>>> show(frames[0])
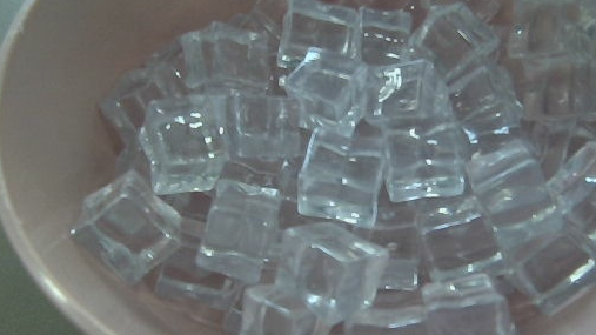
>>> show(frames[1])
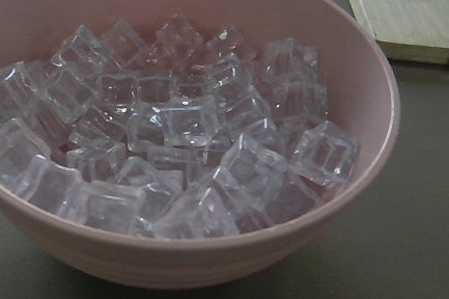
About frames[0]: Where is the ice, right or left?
Left.

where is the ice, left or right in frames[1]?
Right.

